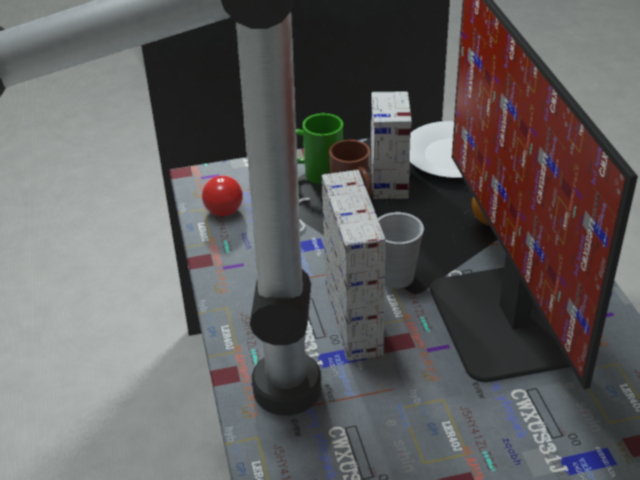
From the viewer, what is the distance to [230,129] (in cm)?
211.1

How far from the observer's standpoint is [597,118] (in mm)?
3227

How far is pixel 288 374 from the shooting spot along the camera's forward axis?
126.2cm

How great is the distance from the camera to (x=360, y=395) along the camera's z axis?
1314mm

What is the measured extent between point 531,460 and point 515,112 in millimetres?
450

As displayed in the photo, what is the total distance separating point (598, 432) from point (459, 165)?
0.47m

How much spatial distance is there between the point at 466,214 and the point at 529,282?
374 mm

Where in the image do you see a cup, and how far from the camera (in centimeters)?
[400, 252], 142.4 centimeters

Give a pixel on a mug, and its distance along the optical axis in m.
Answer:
(319, 144), 1.648 m

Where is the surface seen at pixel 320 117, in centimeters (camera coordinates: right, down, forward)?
(0.1, -21.9, 169.1)

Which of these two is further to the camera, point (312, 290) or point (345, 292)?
point (312, 290)

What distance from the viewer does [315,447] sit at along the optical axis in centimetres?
124.6

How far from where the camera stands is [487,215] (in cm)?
139.3

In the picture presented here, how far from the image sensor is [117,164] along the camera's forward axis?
309.3 centimetres

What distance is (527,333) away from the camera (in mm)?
1384

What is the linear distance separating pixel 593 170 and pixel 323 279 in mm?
580

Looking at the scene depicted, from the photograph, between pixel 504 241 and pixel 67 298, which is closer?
pixel 504 241

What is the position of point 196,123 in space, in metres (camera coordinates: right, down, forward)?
(-0.272, -0.257, 2.081)
